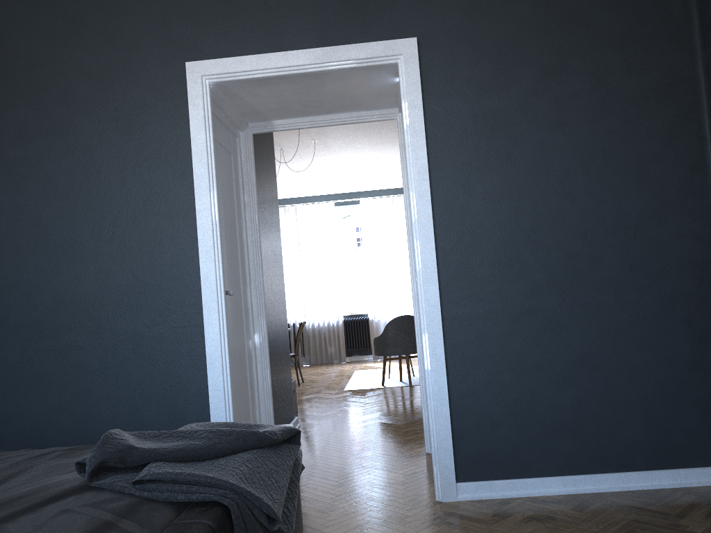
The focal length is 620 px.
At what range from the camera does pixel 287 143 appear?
7.49 meters

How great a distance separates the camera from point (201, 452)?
1586mm

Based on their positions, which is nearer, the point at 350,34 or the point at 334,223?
the point at 350,34

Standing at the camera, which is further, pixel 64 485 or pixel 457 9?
pixel 457 9

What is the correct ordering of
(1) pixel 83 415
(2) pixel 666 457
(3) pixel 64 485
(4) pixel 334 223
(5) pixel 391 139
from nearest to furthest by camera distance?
(3) pixel 64 485
(2) pixel 666 457
(1) pixel 83 415
(5) pixel 391 139
(4) pixel 334 223

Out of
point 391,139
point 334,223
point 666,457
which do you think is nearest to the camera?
point 666,457

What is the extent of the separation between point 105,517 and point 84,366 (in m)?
2.07

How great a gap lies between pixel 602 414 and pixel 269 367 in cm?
205

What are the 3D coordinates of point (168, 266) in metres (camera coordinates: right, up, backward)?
(-0.95, 0.05, -3.12)

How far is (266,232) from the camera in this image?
4.64 meters

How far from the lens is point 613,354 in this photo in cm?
296

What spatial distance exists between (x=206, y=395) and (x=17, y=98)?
6.03 feet

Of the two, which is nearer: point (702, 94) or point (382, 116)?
point (702, 94)

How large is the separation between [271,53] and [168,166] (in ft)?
2.55

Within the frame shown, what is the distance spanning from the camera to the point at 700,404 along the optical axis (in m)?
2.92

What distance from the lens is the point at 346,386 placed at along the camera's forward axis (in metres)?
7.37

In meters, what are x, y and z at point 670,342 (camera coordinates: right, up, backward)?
(1.51, -0.32, -2.94)

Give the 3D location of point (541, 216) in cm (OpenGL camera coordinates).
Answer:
(91, 29, -301)

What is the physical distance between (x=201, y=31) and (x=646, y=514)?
3.08m

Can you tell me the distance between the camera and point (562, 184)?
118 inches

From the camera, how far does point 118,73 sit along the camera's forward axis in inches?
125

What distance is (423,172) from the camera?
302 centimetres

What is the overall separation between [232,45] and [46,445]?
2.25 metres
